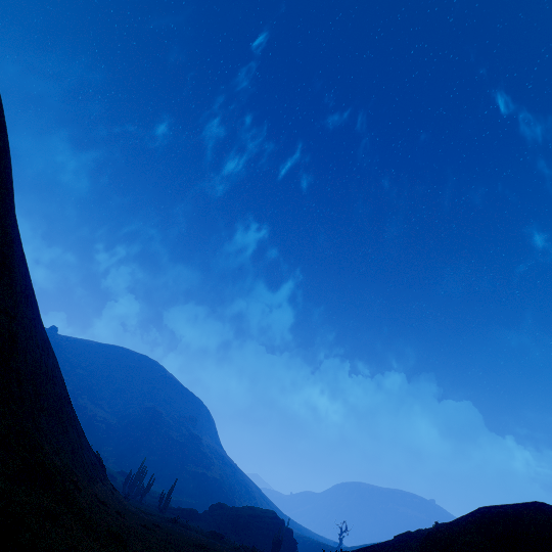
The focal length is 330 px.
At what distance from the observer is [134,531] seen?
1126 cm

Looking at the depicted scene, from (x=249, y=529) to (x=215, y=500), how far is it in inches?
1522

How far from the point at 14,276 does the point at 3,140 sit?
4209mm

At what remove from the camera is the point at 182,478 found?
79.3 metres

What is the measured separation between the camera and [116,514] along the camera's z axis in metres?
12.3

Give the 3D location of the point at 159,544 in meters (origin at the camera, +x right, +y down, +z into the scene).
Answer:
(-3.92, 9.05, 11.01)

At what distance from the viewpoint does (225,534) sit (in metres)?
43.8

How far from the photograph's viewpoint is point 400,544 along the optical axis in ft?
40.7

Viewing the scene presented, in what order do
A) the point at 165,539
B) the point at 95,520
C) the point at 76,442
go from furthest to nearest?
the point at 76,442, the point at 165,539, the point at 95,520

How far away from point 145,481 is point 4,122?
84.1 m

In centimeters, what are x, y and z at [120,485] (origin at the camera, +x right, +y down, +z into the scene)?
(-2909, 3893, 6087)

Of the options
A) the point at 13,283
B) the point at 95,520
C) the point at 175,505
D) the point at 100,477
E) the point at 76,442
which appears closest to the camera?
the point at 95,520

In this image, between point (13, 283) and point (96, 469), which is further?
point (96, 469)

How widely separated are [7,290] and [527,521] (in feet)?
43.4

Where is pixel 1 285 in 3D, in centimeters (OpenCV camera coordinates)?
(-699, 24, 836)

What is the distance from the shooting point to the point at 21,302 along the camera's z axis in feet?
46.1

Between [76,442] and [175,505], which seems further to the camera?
[175,505]

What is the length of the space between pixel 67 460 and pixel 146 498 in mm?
59634

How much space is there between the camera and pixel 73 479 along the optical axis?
409 inches

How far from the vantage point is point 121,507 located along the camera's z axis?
731 inches

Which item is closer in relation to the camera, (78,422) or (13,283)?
(13,283)

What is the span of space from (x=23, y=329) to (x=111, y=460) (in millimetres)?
79114

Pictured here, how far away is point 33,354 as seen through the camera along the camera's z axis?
15150mm
